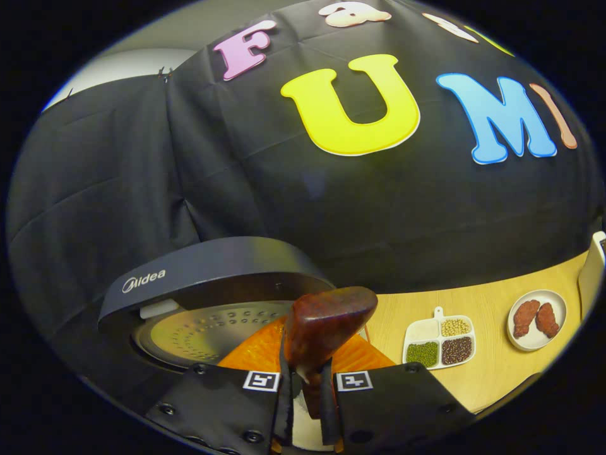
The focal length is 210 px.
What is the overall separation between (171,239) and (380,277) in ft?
2.672

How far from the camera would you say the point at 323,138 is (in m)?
0.468

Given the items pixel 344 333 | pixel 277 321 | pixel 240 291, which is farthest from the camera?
pixel 277 321

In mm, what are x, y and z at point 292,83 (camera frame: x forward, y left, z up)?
(433, 31, 462)

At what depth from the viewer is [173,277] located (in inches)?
3.34

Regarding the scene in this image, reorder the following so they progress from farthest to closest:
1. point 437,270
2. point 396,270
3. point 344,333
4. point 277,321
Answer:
1. point 396,270
2. point 437,270
3. point 277,321
4. point 344,333

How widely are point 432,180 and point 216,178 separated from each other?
0.653 m

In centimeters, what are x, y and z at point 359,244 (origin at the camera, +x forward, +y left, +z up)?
(56.6, -16.3, -5.6)

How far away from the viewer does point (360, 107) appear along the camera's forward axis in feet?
1.312

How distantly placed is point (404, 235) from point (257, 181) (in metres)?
0.459

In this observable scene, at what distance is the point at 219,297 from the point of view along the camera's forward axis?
0.093m

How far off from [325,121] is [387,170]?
0.212 m

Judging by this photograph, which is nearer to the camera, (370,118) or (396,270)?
(370,118)

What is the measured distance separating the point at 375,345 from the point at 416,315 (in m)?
0.138

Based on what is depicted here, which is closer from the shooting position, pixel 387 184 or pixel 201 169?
pixel 387 184

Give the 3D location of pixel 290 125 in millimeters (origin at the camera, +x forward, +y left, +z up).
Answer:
(513, 38, 331)

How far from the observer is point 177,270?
88mm

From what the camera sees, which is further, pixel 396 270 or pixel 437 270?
pixel 396 270

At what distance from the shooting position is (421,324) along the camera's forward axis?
35.9cm

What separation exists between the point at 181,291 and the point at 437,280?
61.9 centimetres

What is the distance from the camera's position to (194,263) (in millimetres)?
92

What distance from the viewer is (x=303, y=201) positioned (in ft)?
1.895

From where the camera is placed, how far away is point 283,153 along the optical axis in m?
0.543
